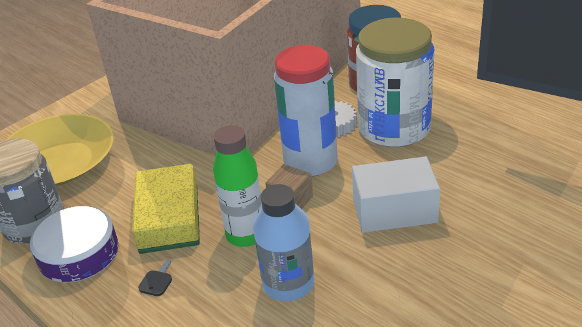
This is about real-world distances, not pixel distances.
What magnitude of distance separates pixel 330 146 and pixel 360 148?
0.214 ft

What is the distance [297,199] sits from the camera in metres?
0.785

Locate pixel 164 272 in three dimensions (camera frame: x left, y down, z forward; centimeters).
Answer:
(12.8, 11.1, 74.1)

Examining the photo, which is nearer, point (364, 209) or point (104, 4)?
point (364, 209)

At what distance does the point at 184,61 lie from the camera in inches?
32.32

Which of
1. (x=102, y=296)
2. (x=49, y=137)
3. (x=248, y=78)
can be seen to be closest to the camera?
(x=102, y=296)

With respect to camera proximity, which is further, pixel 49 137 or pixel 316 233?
pixel 49 137

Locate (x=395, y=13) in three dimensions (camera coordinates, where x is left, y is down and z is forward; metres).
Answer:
(-0.132, -0.189, 0.920)

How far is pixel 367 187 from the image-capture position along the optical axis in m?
0.746

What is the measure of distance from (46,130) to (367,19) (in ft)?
1.421

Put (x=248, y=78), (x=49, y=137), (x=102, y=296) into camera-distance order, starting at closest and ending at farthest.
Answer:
(x=102, y=296)
(x=248, y=78)
(x=49, y=137)

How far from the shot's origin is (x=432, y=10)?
1.136m

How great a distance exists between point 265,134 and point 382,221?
0.708 ft

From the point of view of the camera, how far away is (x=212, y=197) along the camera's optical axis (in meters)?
0.830

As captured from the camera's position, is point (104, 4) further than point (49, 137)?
No

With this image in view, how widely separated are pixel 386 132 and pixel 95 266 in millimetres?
360

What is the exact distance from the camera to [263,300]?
70.5cm

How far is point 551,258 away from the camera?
0.716m

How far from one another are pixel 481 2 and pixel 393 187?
1.712 feet

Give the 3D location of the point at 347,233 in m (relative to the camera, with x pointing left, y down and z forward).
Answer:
(-0.060, 0.074, 0.766)

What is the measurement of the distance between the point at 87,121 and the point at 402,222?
0.431 meters

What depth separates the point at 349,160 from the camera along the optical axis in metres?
0.861

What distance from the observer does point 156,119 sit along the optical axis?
0.916 metres
